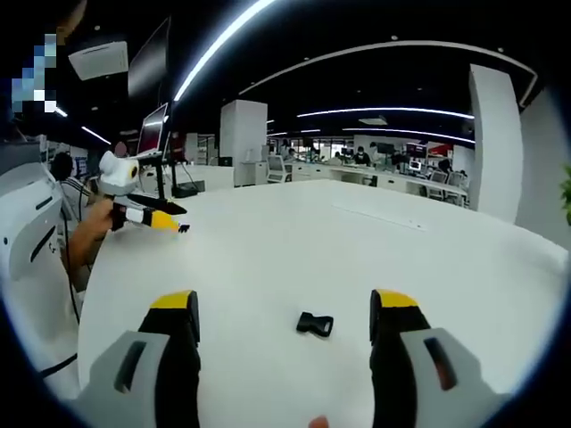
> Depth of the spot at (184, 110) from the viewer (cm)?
452.1 cm
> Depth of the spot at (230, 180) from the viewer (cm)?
232.0 cm
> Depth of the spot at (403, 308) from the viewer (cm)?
7.6 cm
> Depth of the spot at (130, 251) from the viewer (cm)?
22.9 cm
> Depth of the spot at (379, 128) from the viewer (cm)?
453.2 cm
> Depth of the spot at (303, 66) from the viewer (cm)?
289.2 cm
